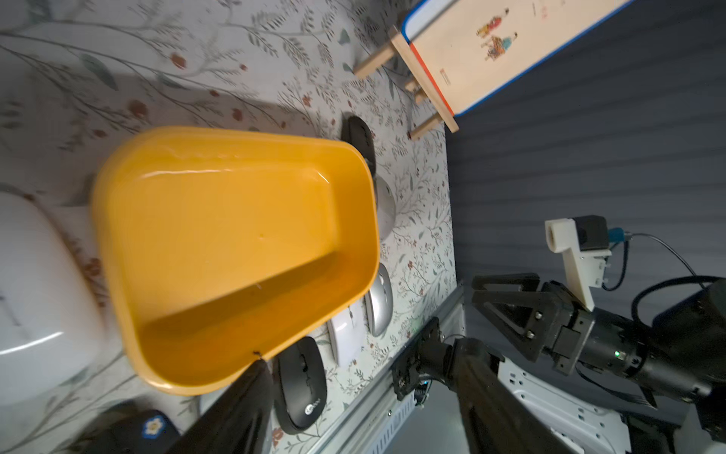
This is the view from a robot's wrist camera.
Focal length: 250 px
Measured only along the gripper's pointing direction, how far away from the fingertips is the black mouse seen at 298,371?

Something like 0.115 meters.

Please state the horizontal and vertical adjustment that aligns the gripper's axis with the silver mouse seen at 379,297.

To center the silver mouse seen at 379,297 on the tool axis, the gripper moves 0.027 meters right and 0.182 meters down.

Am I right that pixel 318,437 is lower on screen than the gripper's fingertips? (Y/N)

Y.

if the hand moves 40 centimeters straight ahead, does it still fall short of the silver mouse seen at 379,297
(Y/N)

N

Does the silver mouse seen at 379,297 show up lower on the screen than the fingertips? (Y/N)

N.

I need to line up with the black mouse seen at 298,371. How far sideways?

Best guess: 0.067 meters left.

